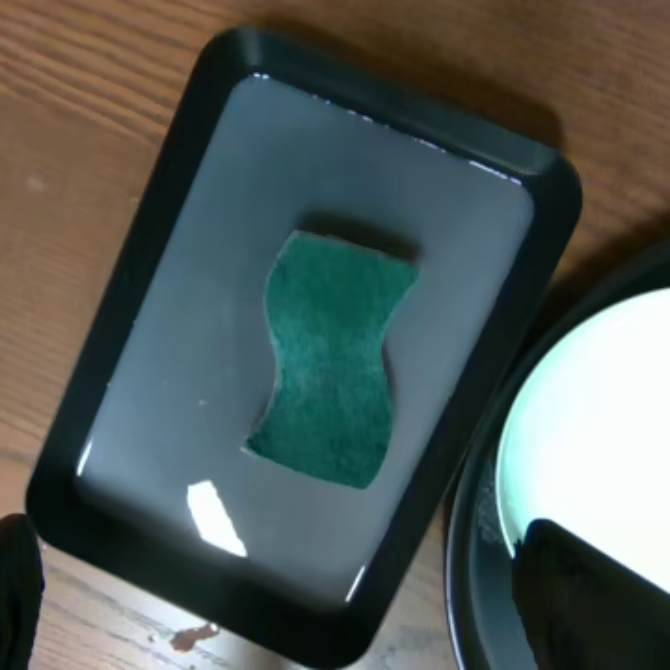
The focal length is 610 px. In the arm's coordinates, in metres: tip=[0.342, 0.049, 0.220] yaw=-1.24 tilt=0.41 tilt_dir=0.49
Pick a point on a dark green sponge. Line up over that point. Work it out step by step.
Dark green sponge: pixel (337, 285)
Where the gripper would land: (303, 383)
Offset right in the image ≈ 0.016 m
Offset up in the image ≈ 0.047 m
Image right, in the arm's axes = (cos(yaw), sin(yaw)) = (cos(-1.24), sin(-1.24)) = (0.325, -0.946)
Image up, in the arm's axes = (-sin(yaw), cos(yaw)) = (0.946, 0.325)
Move = offset right × image right + offset up × image up = 0.016 × (0.325, -0.946) + 0.047 × (0.946, 0.325) = (0.050, 0.000) m
Goal = tip + move = (0.342, 0.049) + (0.050, 0.000) = (0.392, 0.049) m
Length of the move = √(0.050² + 0.000²) = 0.050 m
Lined up before the move (within 0.02 m)? 0.050 ≥ 0.02, so no
